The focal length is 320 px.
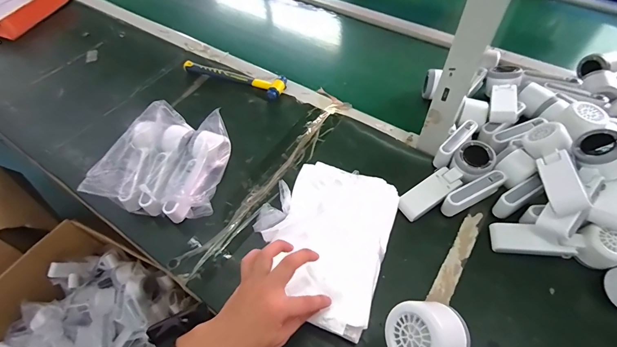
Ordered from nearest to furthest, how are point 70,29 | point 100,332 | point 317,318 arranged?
point 317,318, point 100,332, point 70,29

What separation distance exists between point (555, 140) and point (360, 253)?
336 mm

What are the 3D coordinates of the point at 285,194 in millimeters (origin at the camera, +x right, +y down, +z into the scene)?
(-33, 30, 478)

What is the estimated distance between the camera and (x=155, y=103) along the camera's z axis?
0.57 meters

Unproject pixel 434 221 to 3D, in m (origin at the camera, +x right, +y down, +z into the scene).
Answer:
(0.198, 0.075, 0.512)

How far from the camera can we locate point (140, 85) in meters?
0.74

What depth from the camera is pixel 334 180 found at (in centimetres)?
50.4

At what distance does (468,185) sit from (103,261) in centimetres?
93.3

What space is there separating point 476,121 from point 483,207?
0.16 meters

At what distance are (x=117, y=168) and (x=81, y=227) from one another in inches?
20.67

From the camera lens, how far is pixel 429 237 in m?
0.50

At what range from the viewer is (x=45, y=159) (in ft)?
2.10

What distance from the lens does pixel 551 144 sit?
48.4cm

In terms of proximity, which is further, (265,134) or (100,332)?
(100,332)

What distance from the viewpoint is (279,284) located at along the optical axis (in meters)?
0.36

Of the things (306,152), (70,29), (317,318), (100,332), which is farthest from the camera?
(70,29)

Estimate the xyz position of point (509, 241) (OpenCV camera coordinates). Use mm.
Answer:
(287, 97, 463)

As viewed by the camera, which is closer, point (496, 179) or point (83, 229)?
point (496, 179)

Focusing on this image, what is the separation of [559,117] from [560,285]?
0.26 m

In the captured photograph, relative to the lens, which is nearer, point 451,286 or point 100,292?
point 451,286

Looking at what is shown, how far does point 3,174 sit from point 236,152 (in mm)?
1013

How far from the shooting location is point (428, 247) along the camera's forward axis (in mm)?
493

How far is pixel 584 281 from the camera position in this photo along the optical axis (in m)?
0.46
